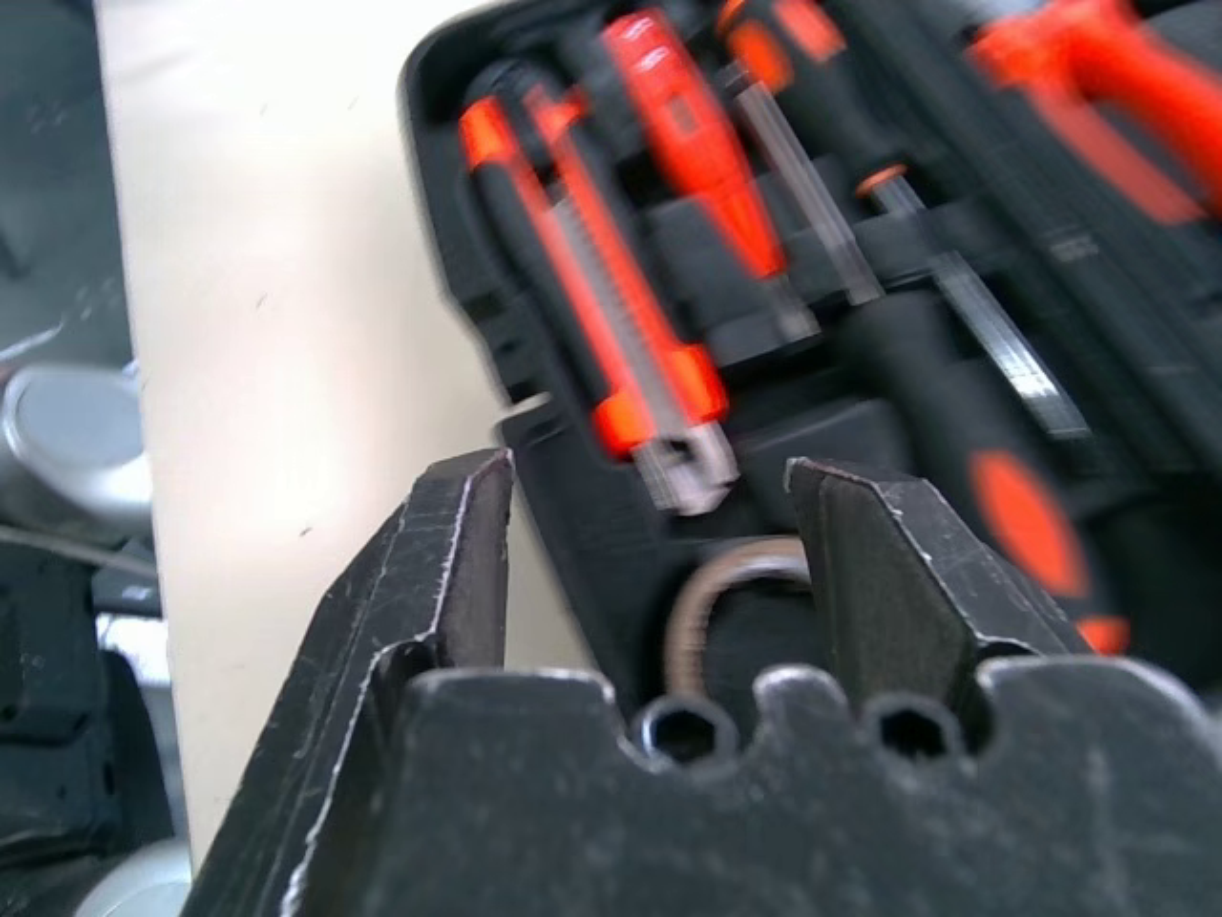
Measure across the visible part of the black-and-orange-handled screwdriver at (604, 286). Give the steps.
True size ≈ 2.7 cm
Edge pixels: (546, 317), (641, 268)
Size in pixels = sqrt((641 - 546)^2 + (317 - 268)^2) = 107 px
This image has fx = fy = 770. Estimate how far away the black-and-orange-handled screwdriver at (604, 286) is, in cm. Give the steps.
Depth = focal length * true size / size in pixels = 770 * 2.7 / 107 = 19.4 cm
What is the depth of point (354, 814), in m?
0.063
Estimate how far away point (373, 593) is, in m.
0.067
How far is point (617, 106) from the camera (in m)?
0.219
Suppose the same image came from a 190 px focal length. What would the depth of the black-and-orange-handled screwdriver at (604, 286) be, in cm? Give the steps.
Depth = focal length * true size / size in pixels = 190 * 2.7 / 107 = 4.8 cm
